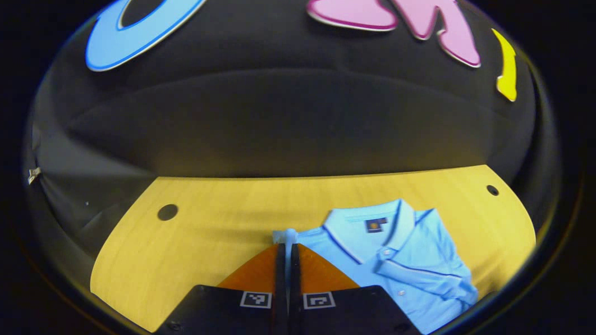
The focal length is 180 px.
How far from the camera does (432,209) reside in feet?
0.873

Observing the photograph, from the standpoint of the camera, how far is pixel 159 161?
1.064 feet

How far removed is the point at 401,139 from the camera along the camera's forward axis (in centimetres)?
28.8

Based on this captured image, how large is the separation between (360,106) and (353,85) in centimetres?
4.0

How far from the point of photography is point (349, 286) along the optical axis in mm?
74

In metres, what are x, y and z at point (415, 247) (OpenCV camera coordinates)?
(0.187, 0.143, 0.214)

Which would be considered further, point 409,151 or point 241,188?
point 241,188

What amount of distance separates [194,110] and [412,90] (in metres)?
0.337

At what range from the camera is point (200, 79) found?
19.3cm

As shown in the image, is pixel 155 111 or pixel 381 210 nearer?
pixel 155 111

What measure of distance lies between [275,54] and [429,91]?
0.244 m

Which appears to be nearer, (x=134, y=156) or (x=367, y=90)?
(x=367, y=90)

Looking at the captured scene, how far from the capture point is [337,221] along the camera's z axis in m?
0.289

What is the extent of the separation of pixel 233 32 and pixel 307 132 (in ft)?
0.661

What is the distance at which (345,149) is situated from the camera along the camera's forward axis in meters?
0.312

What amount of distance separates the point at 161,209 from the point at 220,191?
156 millimetres

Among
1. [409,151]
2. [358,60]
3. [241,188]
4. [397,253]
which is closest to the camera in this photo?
[358,60]

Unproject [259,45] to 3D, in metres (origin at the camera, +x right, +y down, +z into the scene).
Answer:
(-0.044, -0.168, 0.166)

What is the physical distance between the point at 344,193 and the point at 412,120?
0.208m

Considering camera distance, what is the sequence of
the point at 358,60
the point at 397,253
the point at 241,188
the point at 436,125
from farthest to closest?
1. the point at 241,188
2. the point at 436,125
3. the point at 397,253
4. the point at 358,60

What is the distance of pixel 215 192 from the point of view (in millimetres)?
362

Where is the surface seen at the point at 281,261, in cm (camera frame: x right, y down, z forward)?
(-1.1, 7.5, 11.1)

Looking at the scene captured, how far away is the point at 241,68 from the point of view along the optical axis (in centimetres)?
18.8
